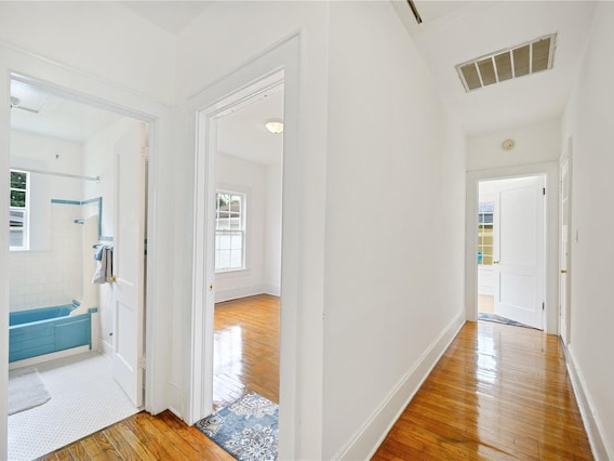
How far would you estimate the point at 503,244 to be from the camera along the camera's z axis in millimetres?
4317

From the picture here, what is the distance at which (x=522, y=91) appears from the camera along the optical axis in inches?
112

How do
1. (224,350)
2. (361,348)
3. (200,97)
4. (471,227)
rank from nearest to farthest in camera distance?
1. (361,348)
2. (200,97)
3. (224,350)
4. (471,227)

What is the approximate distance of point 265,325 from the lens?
4.02 meters

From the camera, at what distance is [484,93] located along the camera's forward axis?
9.60 feet

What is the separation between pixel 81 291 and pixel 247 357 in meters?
2.68

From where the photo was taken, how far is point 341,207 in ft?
4.49

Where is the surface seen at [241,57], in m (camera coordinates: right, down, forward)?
(-0.37, -0.98, 1.58)

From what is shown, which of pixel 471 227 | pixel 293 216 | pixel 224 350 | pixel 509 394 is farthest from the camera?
pixel 471 227

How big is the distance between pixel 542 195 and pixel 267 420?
4.34m

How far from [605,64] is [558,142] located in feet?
7.88

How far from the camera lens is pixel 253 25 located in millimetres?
1529

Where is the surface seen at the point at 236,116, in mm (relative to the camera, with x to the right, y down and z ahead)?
(-899, -1457, 3565)

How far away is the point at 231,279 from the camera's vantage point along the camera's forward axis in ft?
18.3

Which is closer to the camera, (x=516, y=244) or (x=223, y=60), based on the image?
(x=223, y=60)

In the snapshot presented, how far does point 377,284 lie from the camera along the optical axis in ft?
5.63

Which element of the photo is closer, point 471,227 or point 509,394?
point 509,394

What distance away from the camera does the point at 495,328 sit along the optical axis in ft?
12.4

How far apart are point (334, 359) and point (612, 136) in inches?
73.9

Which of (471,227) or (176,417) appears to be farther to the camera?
(471,227)

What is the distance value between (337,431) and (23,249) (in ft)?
14.8

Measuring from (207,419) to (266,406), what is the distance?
1.38ft

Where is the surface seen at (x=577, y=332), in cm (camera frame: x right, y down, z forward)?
(230, 87, 229)
